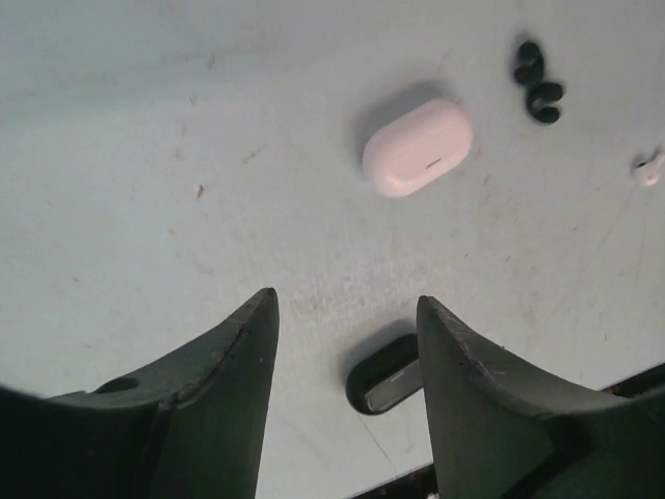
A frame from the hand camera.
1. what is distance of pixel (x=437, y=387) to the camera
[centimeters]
Maybe 11.2 cm.
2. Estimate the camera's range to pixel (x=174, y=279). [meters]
It's about 0.241 m away.
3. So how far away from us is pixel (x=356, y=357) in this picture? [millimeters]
I'd estimate 295 mm.
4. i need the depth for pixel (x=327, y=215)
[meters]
Maybe 0.257 m.
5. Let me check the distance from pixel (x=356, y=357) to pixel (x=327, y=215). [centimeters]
Roughly 10.0 cm.
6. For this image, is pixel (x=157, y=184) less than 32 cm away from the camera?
yes
